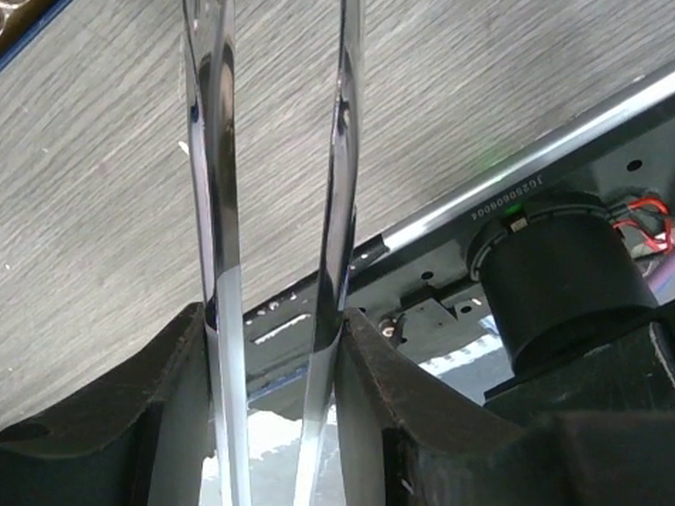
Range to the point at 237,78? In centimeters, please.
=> 22 centimeters
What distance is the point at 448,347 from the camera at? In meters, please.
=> 0.36 meters
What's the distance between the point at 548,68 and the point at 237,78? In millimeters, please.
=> 115 millimeters
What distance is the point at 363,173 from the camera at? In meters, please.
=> 0.26 meters
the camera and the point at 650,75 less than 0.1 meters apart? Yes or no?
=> no
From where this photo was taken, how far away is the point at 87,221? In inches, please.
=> 10 inches
